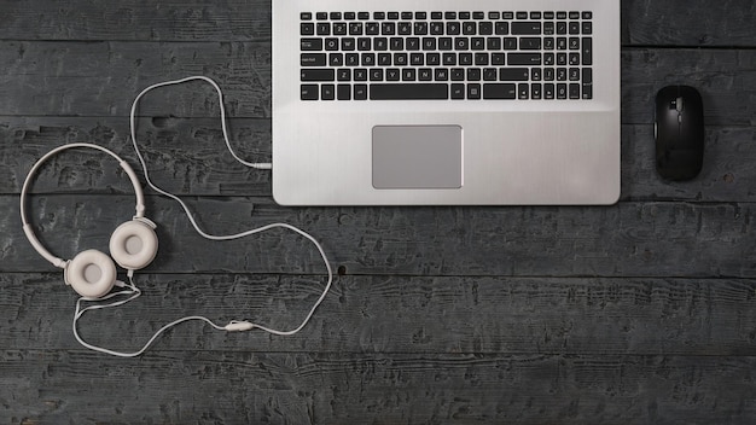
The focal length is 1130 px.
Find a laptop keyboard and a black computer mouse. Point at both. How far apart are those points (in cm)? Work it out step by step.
Laptop keyboard: pixel (447, 54), depth ≈ 133.6 cm
Black computer mouse: pixel (679, 132), depth ≈ 131.8 cm
Difference across the image ≈ 28.5 cm
Depth difference = 133.6 - 131.8 = 1.8 cm
Total distance = sqrt(difference across the image^2 + depth difference^2) = sqrt(28.5^2 + 1.8^2) = 28.6 cm
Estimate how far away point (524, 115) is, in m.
1.33
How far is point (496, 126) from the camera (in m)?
1.33
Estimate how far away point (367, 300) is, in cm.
135.0
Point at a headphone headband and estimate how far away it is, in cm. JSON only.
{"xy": [35, 169], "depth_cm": 135.5}
